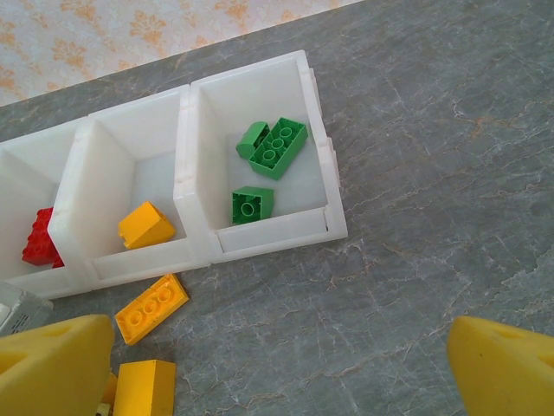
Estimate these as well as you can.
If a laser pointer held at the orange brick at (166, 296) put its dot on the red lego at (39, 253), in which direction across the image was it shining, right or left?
Left

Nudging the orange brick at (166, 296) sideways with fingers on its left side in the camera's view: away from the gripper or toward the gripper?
Toward the gripper

